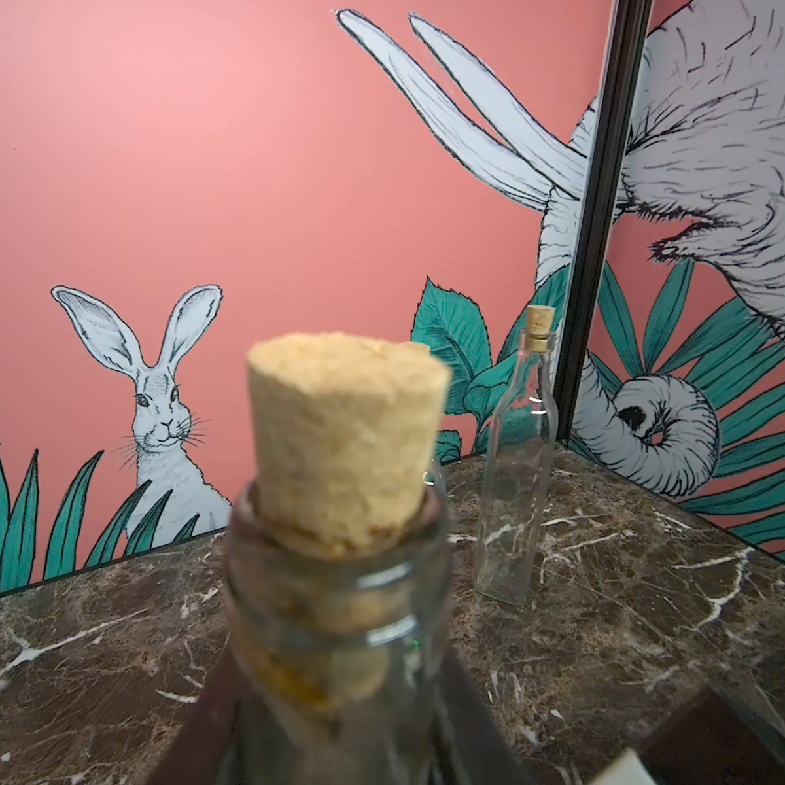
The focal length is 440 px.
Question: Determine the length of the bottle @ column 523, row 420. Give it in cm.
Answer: 27.4 cm

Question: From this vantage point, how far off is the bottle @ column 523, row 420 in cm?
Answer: 38.5 cm

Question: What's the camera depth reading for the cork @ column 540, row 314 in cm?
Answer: 37.3 cm

